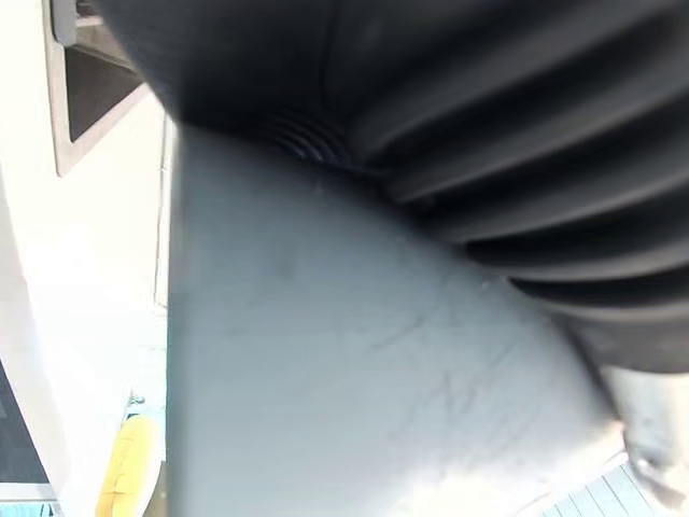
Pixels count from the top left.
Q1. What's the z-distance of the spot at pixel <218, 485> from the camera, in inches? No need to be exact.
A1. approximately 2 inches

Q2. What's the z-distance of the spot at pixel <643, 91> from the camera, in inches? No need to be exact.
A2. approximately 2 inches

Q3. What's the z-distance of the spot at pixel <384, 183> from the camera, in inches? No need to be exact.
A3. approximately 3 inches

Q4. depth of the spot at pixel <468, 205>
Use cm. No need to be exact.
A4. approximately 7 centimeters

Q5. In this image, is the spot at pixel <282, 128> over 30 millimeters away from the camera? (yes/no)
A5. yes

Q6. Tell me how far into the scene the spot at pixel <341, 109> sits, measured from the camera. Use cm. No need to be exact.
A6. approximately 6 centimeters

